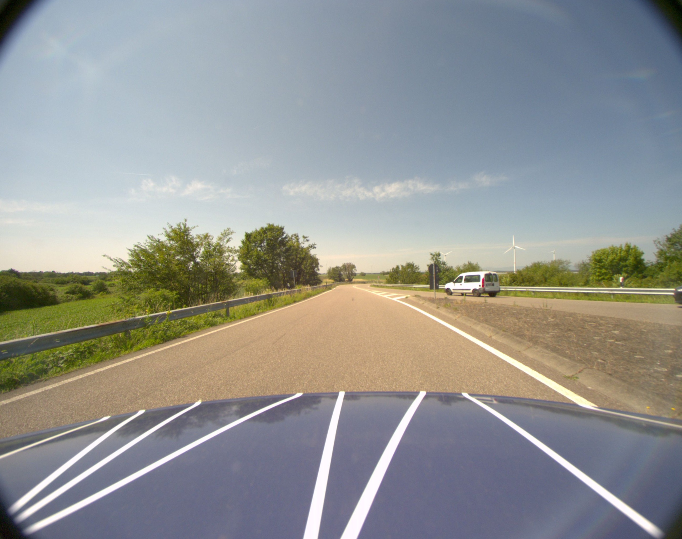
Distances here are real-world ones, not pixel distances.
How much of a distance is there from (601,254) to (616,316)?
6976 cm

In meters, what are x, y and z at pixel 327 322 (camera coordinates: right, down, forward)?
(-0.52, 1.75, 8.32)

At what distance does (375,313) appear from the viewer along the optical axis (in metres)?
9.93

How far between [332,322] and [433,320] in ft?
11.2

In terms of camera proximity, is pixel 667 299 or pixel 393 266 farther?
pixel 393 266

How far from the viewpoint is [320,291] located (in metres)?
25.3

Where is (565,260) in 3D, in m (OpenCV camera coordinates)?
(72.64, -3.81, 78.01)

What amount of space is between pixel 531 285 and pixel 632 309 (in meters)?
13.0

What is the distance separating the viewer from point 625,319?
23.2 feet

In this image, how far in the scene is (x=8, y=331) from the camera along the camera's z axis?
27.9 meters

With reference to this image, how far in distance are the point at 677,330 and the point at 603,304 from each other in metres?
7.66

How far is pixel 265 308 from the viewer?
12.1 meters

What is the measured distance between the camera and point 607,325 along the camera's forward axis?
18.7 ft

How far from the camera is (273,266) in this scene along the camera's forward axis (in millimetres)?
26681

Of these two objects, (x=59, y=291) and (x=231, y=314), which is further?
(x=59, y=291)

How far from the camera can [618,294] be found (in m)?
12.8

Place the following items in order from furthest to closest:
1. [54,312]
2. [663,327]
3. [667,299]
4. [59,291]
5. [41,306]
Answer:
[59,291], [41,306], [54,312], [667,299], [663,327]

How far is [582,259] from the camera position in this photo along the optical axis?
2752 inches

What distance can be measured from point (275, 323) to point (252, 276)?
19.6 metres

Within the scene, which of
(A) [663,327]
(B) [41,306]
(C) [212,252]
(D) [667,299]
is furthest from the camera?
(B) [41,306]

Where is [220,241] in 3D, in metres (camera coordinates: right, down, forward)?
(-9.41, -2.37, 18.52)

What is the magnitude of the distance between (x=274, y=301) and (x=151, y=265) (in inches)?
307
